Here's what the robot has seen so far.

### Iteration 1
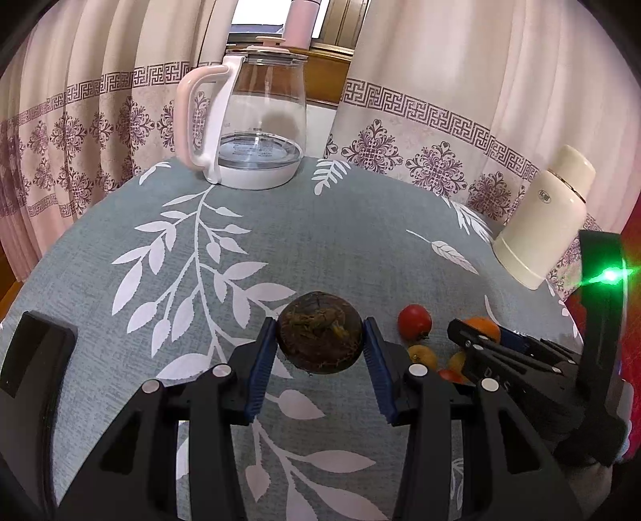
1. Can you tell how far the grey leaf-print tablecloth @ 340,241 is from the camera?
0.26 metres
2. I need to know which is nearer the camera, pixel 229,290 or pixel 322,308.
Pixel 322,308
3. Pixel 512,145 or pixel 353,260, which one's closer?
Pixel 353,260

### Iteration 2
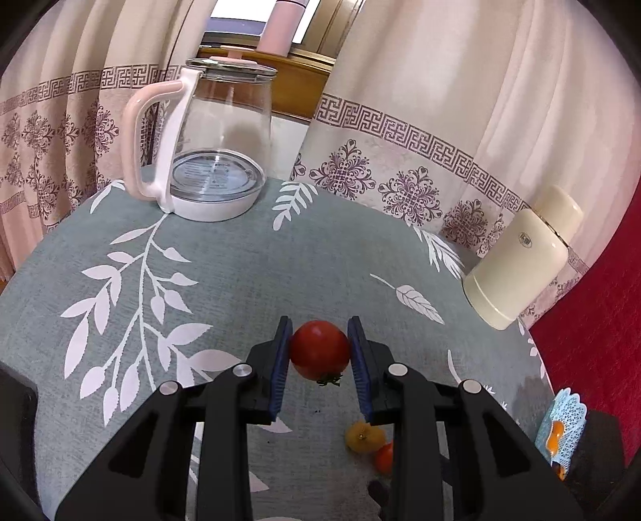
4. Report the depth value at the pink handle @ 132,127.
0.15 metres
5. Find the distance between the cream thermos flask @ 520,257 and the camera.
0.27 metres
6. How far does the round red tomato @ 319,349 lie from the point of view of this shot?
0.10 metres

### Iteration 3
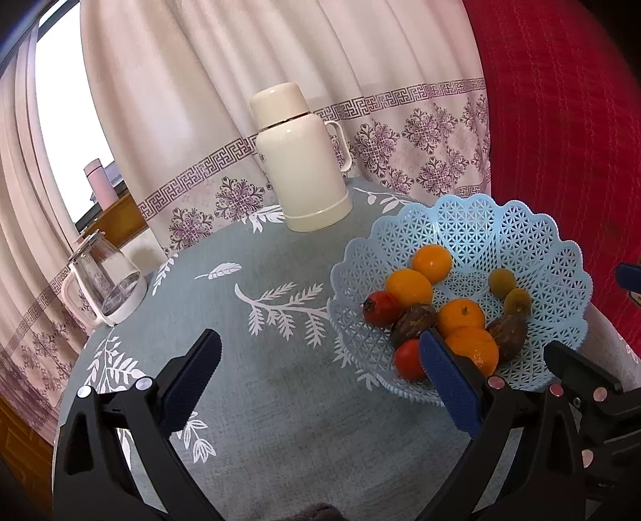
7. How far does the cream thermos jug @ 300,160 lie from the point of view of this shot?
0.35 metres
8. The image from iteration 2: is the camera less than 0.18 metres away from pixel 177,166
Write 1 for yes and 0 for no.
0
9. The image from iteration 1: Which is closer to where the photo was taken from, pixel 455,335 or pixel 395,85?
Pixel 455,335
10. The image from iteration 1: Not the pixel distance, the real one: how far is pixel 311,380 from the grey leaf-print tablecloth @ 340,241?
0.15 metres
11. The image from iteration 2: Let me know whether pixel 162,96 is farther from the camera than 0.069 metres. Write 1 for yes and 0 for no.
1
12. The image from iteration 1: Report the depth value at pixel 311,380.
0.15 metres
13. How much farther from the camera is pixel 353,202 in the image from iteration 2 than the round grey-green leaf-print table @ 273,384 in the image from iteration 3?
0.23 metres
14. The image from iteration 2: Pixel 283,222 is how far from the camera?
0.32 metres
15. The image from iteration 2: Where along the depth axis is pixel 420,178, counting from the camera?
0.45 metres
